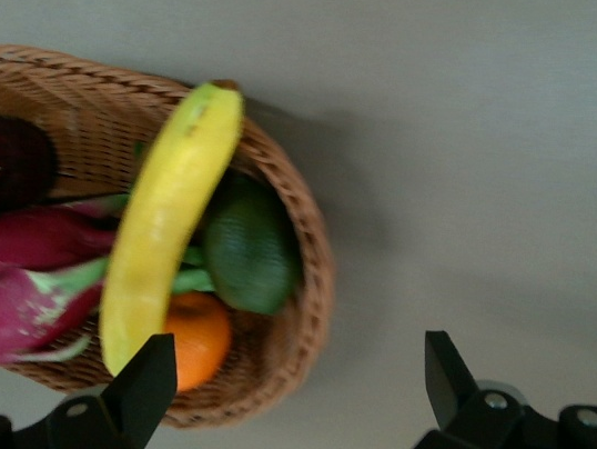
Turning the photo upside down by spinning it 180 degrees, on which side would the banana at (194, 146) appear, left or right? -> Right.
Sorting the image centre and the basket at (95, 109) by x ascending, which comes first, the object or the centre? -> The object.
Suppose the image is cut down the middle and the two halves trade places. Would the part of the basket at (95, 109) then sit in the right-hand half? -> Yes.
